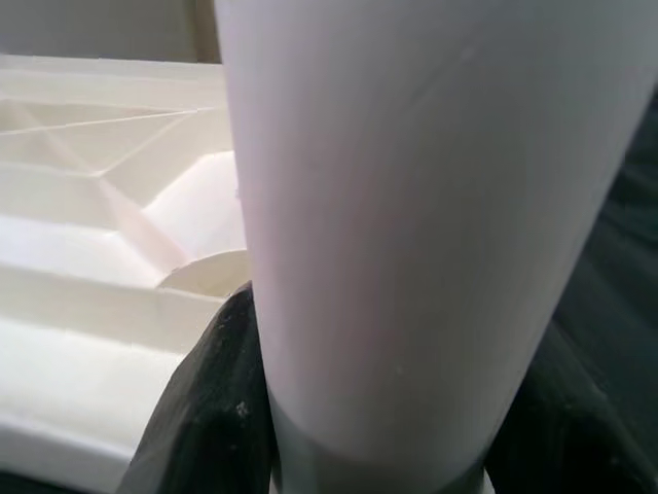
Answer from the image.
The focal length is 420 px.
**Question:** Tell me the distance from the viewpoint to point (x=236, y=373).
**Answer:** Roughly 2.3 inches.

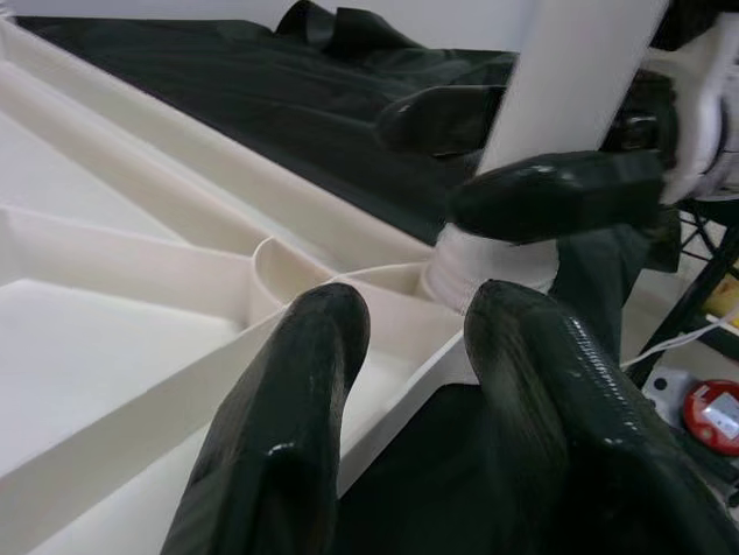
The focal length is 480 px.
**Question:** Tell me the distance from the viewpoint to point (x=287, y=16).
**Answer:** Roughly 25.8 inches.

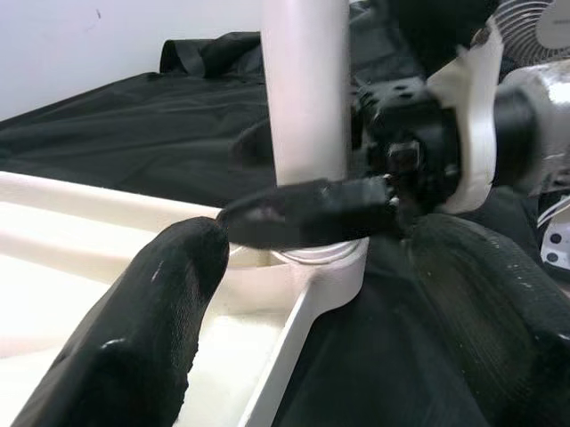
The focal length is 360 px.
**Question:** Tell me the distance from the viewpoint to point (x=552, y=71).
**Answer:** Roughly 5.0 inches.

